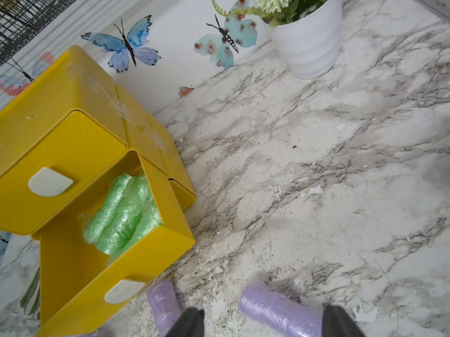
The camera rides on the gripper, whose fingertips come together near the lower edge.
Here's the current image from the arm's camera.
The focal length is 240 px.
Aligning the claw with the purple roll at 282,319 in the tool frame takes 0.028 m to the right and 0.153 m down.
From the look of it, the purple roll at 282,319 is 0.264 m from the camera.
